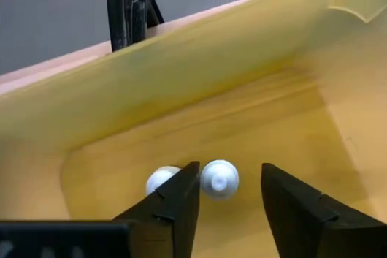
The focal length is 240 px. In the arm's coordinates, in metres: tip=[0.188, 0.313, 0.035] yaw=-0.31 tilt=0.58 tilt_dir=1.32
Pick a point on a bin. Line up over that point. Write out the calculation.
Bin: at (358, 110)
Going straight down, the gripper lands at: (233, 177)
Offset right in the picture ≈ 0.074 m
Offset up in the picture ≈ 0.040 m
Picture right, in the arm's axes = (cos(yaw), sin(yaw)) = (cos(-0.31), sin(-0.31)) = (0.952, -0.305)
Picture up, in the arm's axes = (-sin(yaw), cos(yaw)) = (0.305, 0.952)
Move = offset right × picture right + offset up × picture up = 0.074 × (0.952, -0.305) + 0.040 × (0.305, 0.952) = (0.083, 0.016) m
Target = tip + move = (0.188, 0.313) + (0.083, 0.016) = (0.271, 0.329) m
Length of the move = √(0.083² + 0.016²) = 0.085 m
Lined up before the move (within 0.02 m)? 0.085 ≥ 0.02, so no
